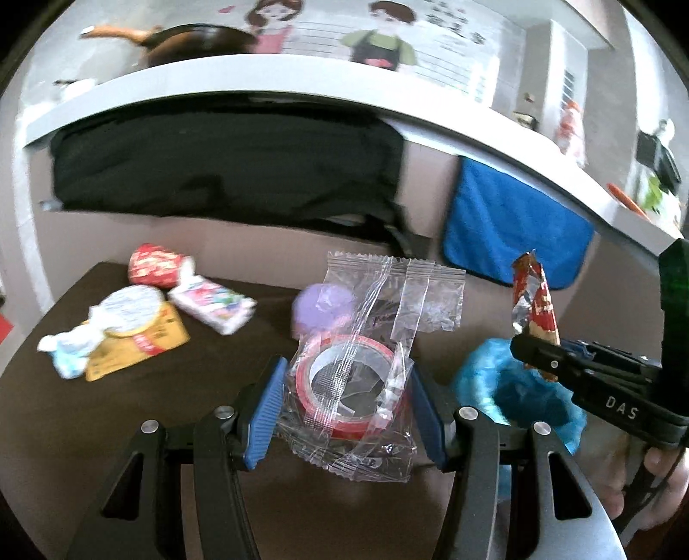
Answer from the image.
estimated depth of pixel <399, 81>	0.24 m
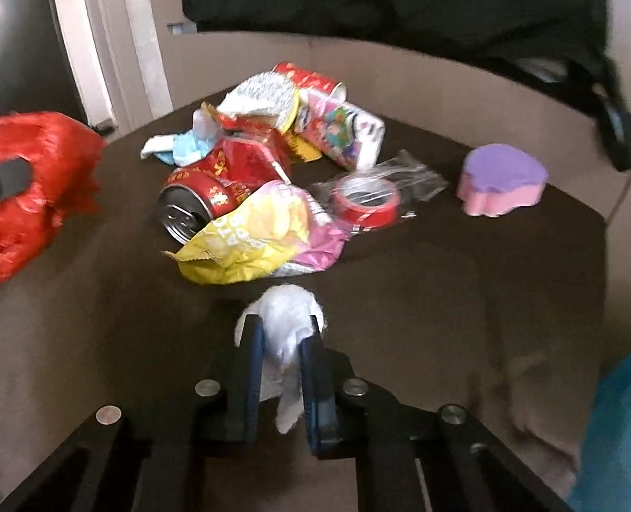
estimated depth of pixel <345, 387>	0.08 m
